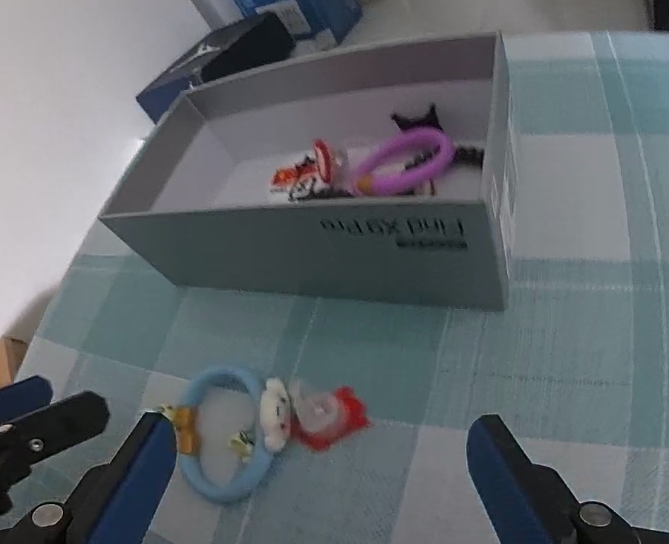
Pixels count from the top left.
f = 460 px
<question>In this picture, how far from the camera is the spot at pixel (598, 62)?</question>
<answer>About 21.7 cm.</answer>
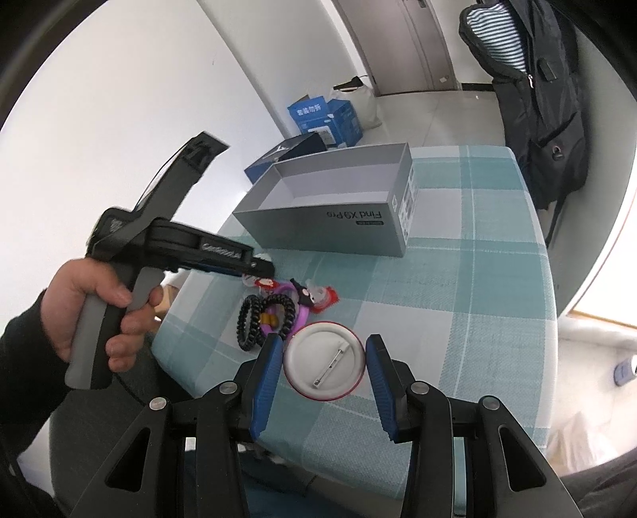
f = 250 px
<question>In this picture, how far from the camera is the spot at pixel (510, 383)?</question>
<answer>About 11.3 cm.</answer>
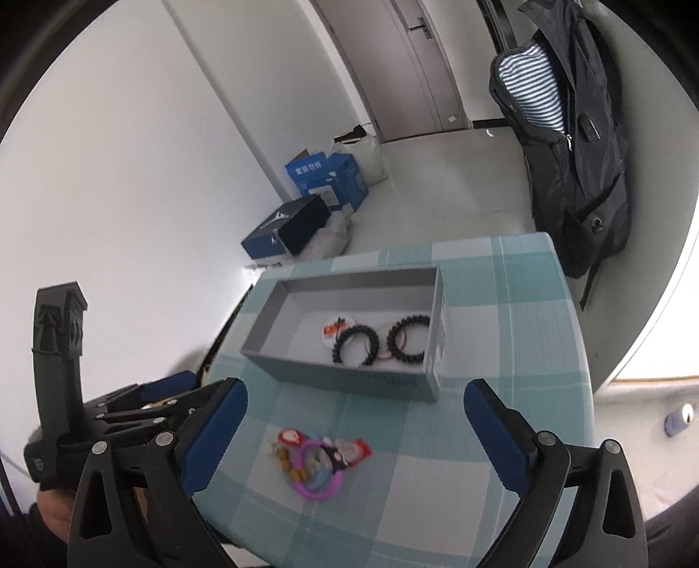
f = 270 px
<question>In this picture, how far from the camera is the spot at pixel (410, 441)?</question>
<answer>About 19.3 cm.</answer>
